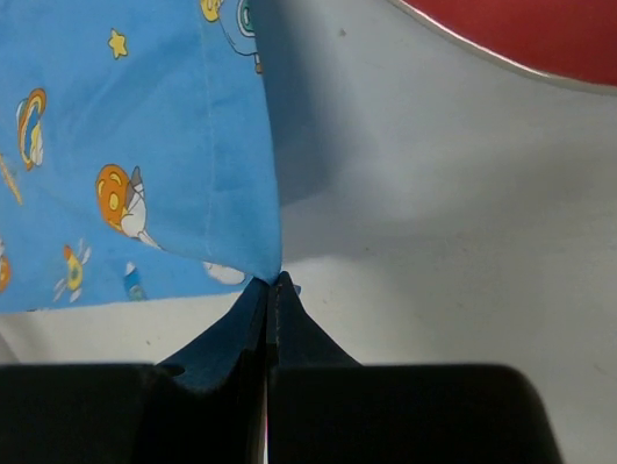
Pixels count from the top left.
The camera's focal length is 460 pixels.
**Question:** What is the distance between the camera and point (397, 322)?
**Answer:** Around 21.1 cm.

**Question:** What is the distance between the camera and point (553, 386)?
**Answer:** Around 18.3 cm.

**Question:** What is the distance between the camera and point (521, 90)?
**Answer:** Around 13.6 cm.

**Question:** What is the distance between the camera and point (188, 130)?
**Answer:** Around 18.1 cm.

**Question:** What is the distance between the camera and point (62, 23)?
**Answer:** Around 20.7 cm.

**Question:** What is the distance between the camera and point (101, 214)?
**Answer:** Around 24.2 cm.

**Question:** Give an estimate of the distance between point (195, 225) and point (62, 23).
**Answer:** It comes to 11.9 cm.

